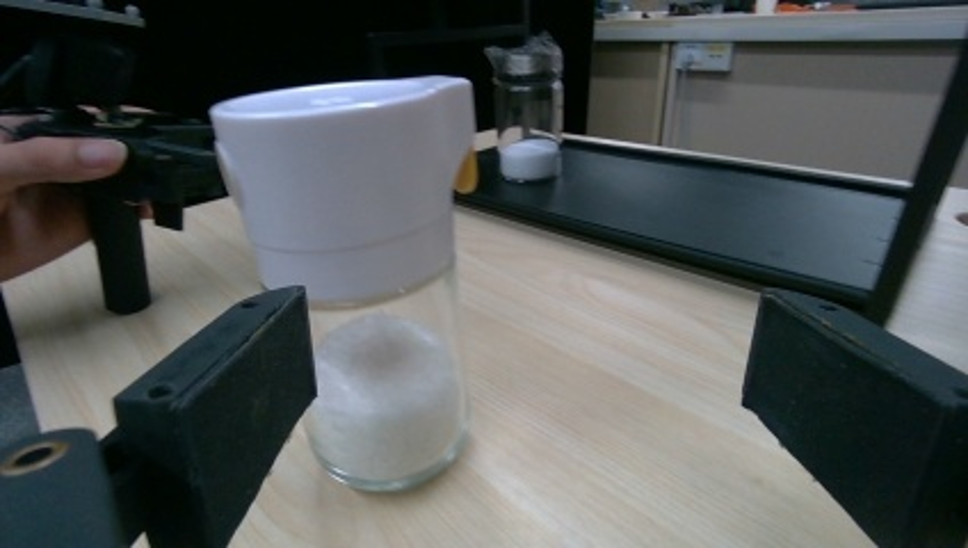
1. For my lab report, what is the width of the small jar at <528, 90>? Answer in a sentence.
In reality, the small jar at <528, 90> is 5.7 centimeters wide.
2. Quick one: depth of the small jar at <528, 90>? Answer in a sentence.
The distance between the lens and the small jar at <528, 90> is 41.2 centimeters.
